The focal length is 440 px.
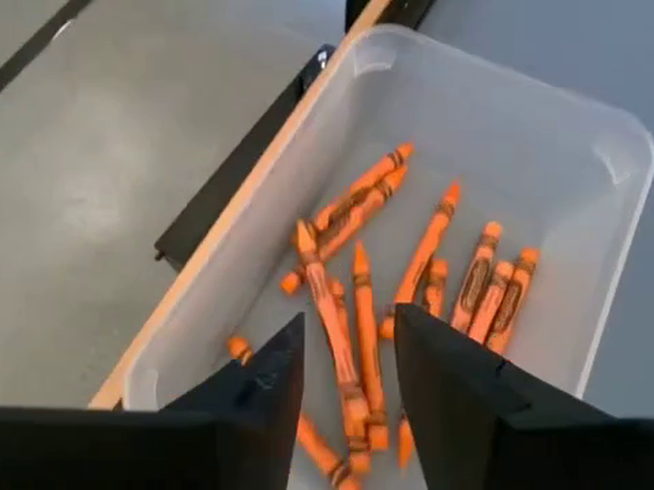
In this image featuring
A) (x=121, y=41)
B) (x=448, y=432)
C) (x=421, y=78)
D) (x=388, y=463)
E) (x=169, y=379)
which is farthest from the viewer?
(x=121, y=41)

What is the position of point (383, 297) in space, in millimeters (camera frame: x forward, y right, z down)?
(210, 26, 25)

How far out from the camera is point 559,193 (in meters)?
0.213

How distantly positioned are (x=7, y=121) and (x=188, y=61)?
55.4 centimetres

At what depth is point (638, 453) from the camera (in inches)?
1.49

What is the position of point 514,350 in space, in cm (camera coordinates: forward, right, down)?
(19.7, 8.1, 4.6)

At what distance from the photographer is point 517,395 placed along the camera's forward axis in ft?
0.209

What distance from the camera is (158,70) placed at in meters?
1.310

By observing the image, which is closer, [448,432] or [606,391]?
[448,432]

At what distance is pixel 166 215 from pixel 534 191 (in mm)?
1046

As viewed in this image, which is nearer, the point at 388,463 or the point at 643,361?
the point at 388,463

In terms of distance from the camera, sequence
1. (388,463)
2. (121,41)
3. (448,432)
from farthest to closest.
(121,41) → (388,463) → (448,432)

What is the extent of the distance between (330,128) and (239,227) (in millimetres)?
73

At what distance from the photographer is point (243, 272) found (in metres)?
0.183

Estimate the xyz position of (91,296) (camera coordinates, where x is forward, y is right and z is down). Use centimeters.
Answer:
(103.7, -57.4, 12.5)

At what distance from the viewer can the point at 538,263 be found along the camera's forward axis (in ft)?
0.705

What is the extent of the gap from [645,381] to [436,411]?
0.583ft

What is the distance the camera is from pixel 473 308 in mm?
207

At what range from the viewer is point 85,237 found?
1.093 metres

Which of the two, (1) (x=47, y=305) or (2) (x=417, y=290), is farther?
(1) (x=47, y=305)

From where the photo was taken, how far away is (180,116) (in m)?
1.248

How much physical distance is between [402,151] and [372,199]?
0.033m

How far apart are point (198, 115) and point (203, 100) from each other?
54mm
